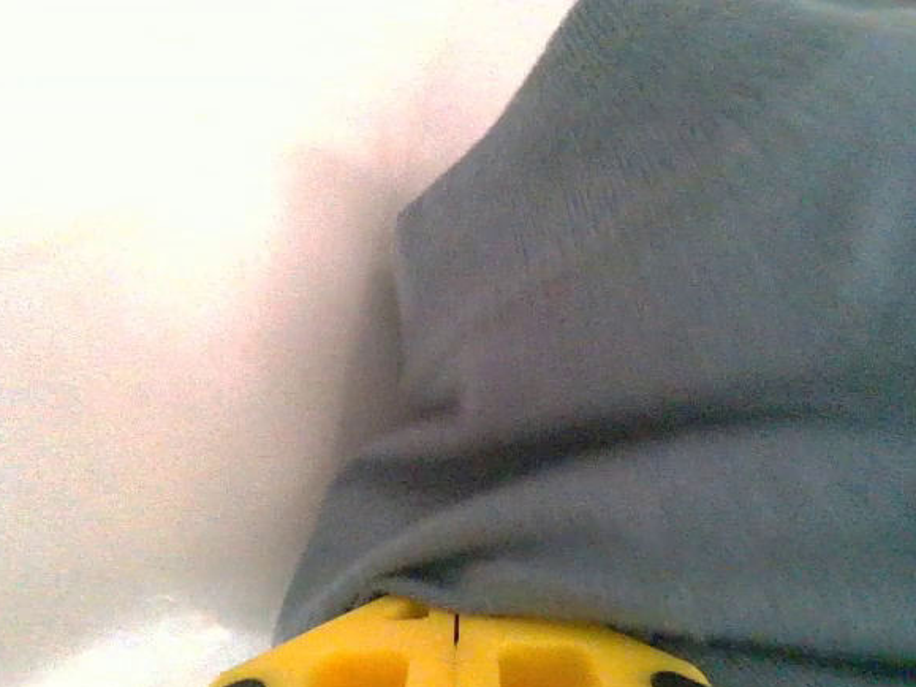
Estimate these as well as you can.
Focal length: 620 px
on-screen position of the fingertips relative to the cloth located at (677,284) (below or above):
Below.
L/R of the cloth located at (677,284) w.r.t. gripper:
Right.
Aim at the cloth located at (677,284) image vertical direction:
Up.
